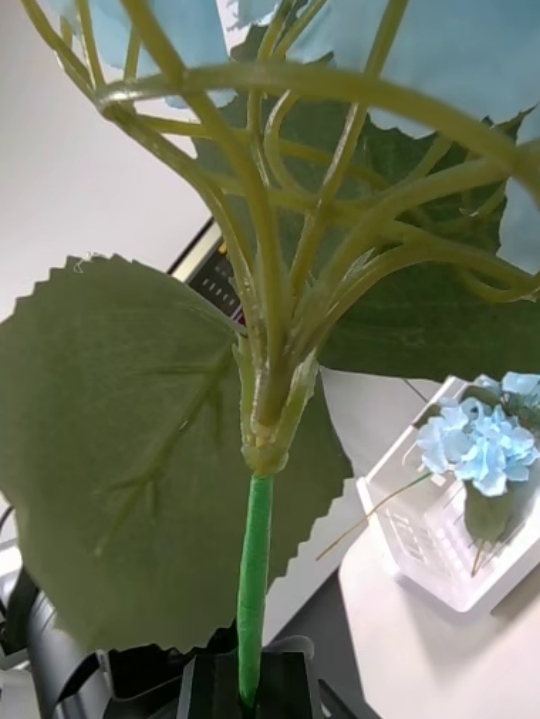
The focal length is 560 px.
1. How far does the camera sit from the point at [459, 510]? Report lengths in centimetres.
77.7 centimetres
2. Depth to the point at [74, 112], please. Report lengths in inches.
83.7 inches
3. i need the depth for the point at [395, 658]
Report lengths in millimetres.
705 millimetres
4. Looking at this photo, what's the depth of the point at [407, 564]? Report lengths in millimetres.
641 millimetres
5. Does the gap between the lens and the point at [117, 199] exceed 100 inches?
no
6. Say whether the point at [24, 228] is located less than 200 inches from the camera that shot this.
yes
